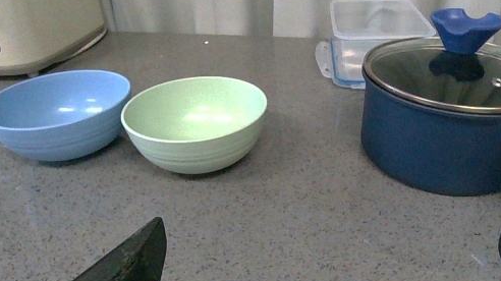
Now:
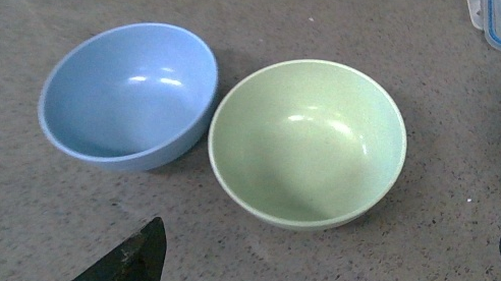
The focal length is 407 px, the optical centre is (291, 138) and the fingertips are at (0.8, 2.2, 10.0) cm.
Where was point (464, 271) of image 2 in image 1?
[326, 191]
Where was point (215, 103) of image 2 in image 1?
[127, 99]
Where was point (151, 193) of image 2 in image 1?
[68, 180]
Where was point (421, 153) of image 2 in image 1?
[290, 138]
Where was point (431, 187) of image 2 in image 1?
[299, 153]
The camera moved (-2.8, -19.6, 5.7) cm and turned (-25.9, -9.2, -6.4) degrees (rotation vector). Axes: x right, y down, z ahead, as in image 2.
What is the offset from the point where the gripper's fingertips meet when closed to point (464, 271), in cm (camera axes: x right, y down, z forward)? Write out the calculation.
Match in image 1: (326, 191)
Lens distortion: small
Corrected for the turn = (326, 191) rotated by (25.9, 9.2, 6.4) degrees = (402, 9)
Parallax in y = 9 − 271 = -262 px
Pixels from centre = 9 − 138 = -129 px
Depth = (focal length × move down − pixels from centre × move ahead) / parallax = (407 × (-19.6) − (-129) × 5.7) / (-262) = (-7977.2 − (-735.3)) / (-262) = -7241.9 / (-262) = 27.6 cm
Right of the camera = (x − centre x) × depth / focal length = (464 − 291) × 27.6 / 407 = 11.7 cm
Down from the camera = (y − centre y) × depth / focal length = (271 − 138) × 27.6 / 407 = 9.0 cm
Offset = (right, down, depth) − fingertips = (11.7, 9.0, 27.6) − (0.8, 2.2, 10.0) = (10.9, 6.8, 17.6) cm
Between the fingers? no
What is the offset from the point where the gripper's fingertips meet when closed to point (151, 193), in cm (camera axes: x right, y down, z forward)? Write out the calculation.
Match in image 1: (68, 180)
Lens distortion: small
Corrected for the turn = (68, 180) rotated by (25.9, 9.2, 6.4) degrees = (143, -29)
Parallax in y = -29 − 193 = -222 px
Pixels from centre = -29 − 138 = -167 px
Depth = (focal length × move down − pixels from centre × move ahead) / parallax = (407 × (-19.6) − (-167) × 5.7) / (-222) = (-7977.2 − (-951.9)) / (-222) = -7025.3 / (-222) = 31.6 cm
Right of the camera ≈ -11.0 cm
Down from the camera ≈ 4.4 cm
Offset = (right, down, depth) − fingertips = (-11.0, 4.4, 31.6) − (0.8, 2.2, 10.0) = (-11.8, 2.2, 21.6) cm
Between the fingers? no
